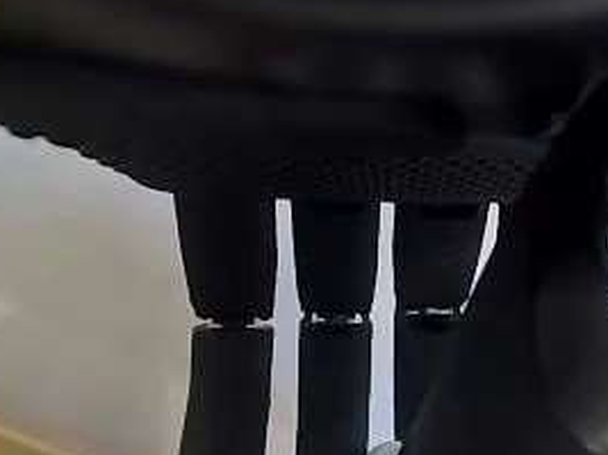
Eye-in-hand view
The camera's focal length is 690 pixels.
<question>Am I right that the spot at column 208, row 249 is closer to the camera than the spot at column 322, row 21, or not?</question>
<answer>Nope</answer>
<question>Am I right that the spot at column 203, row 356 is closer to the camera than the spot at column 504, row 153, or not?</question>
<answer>Nope</answer>
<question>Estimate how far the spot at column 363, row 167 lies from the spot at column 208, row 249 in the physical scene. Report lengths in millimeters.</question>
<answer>72</answer>
